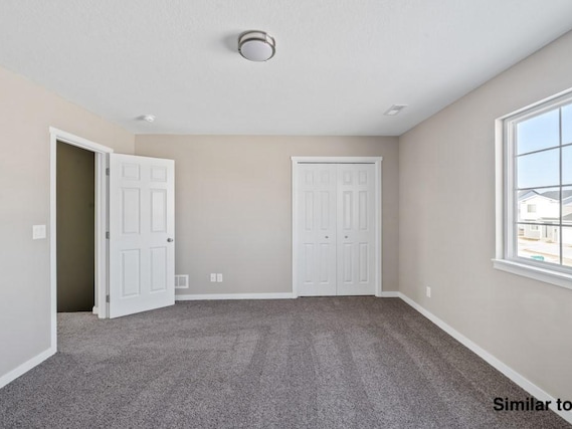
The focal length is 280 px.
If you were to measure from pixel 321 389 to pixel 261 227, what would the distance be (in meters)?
2.47

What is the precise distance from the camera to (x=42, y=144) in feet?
8.23

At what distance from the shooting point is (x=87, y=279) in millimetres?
4096

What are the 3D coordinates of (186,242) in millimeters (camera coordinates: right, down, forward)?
(-1452, 411, 4147)

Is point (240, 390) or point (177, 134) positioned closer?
point (240, 390)

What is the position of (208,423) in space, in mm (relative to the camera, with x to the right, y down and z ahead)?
(-477, 1291, 1754)

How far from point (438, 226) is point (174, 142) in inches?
145

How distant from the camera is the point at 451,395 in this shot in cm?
199

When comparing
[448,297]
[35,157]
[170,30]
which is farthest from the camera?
[448,297]

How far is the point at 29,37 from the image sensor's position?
1806 millimetres

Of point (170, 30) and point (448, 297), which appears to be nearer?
point (170, 30)

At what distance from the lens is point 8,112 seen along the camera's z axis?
2.20 meters

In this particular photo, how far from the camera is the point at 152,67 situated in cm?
220

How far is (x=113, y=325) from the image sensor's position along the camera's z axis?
10.7 ft

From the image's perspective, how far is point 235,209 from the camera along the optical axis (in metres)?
4.19

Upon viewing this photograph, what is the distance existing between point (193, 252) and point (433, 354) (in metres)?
3.20

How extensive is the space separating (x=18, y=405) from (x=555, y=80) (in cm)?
416

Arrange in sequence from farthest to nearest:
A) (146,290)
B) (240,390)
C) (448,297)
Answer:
(146,290) > (448,297) > (240,390)

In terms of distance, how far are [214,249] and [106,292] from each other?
1414 mm

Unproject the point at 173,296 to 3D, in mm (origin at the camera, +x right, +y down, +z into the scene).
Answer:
(-1557, 1142, 3933)

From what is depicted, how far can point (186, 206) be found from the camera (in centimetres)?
416

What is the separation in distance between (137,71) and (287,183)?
2386 millimetres

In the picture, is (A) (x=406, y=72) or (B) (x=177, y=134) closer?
(A) (x=406, y=72)
